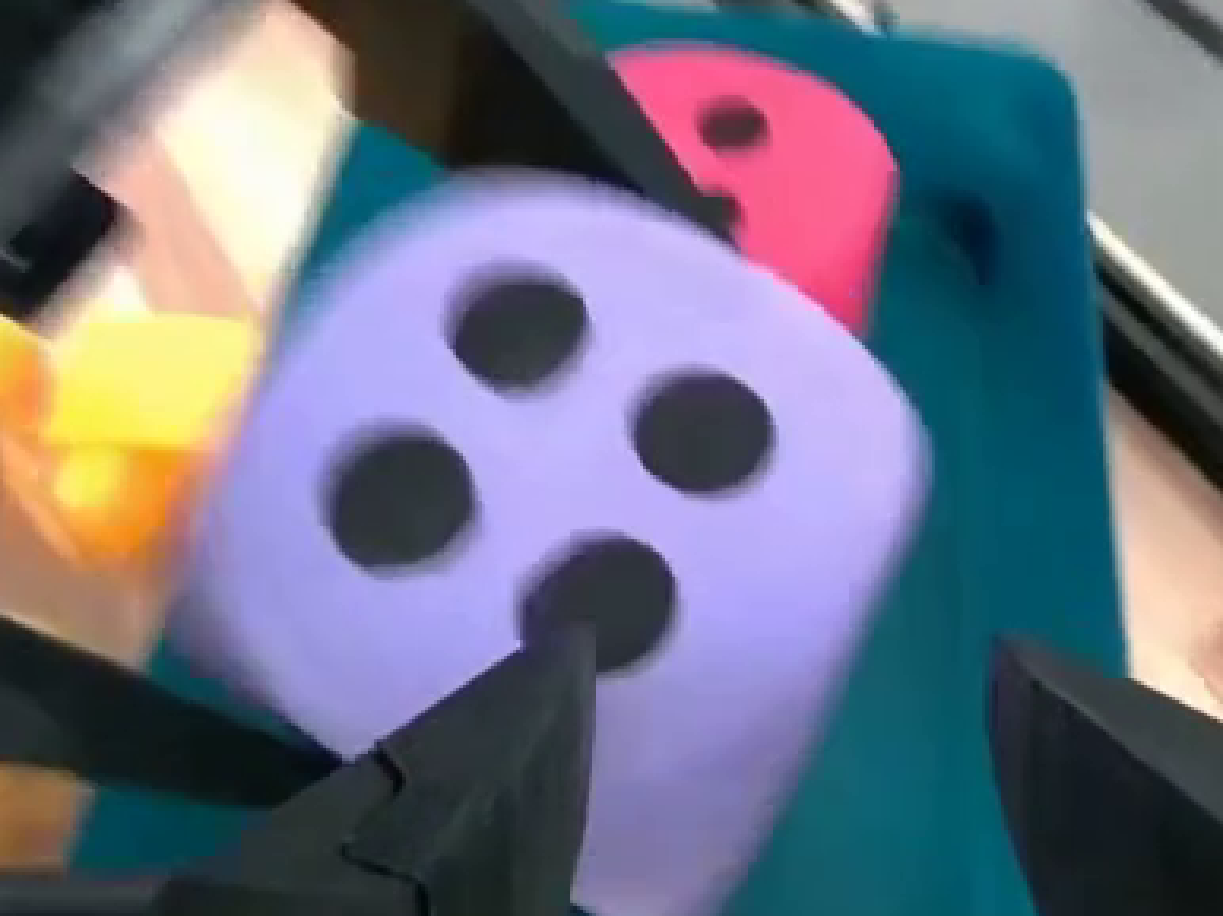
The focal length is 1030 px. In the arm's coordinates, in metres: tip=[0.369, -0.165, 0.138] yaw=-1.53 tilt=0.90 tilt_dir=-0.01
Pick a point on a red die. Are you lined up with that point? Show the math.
Red die: at (777, 144)
Spot straight below the gripper: (790, 686)
Error right in the image ≈ 0.012 m
Error up in the image ≈ 0.150 m
Image right, in the arm's axes = (cos(yaw), sin(yaw)) = (cos(-1.53), sin(-1.53)) = (0.041, -0.999)
Image up, in the arm's axes = (-sin(yaw), cos(yaw)) = (0.999, 0.041)
Move = error right · image right + error up · image up = 0.012 · (0.041, -0.999) + 0.150 · (0.999, 0.041) = (0.150, -0.006) m
Goal = tip + move = (0.369, -0.165) + (0.150, -0.006) = (0.519, -0.171) m
Distance to move = √(0.150² + (-0.006)²) = 0.150 m
Lined up (within 0.02 m)? 0.150 ≥ 0.02, so no
